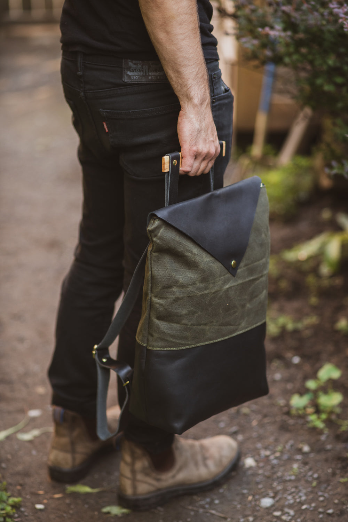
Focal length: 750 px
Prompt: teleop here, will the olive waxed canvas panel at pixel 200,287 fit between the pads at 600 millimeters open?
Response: yes

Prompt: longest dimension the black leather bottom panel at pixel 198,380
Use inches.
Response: around 11.2 inches

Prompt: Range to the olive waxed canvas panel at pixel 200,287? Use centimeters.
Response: around 146.8 centimeters

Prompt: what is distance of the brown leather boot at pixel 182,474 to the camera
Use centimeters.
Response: around 178.4 centimeters

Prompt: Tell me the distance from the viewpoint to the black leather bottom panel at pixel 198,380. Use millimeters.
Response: around 1506 millimeters

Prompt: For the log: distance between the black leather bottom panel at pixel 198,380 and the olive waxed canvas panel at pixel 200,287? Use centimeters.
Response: around 19.1 centimeters

